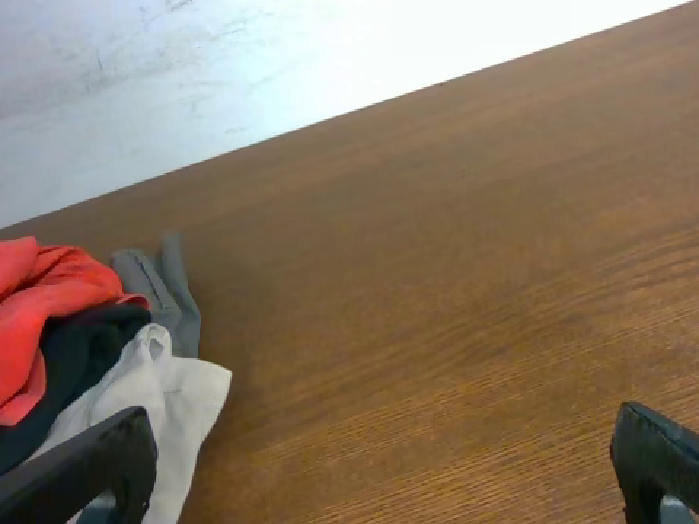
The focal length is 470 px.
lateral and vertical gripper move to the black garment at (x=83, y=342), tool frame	Left 15.3 centimeters; down 6.8 centimeters
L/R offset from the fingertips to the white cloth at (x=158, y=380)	Left 12.6 centimeters
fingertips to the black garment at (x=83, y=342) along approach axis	12.4 centimeters
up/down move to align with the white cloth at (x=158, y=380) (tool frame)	Down 9.9 centimeters
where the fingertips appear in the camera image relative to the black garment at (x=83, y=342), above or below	Below
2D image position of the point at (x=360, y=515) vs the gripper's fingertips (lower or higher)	Lower
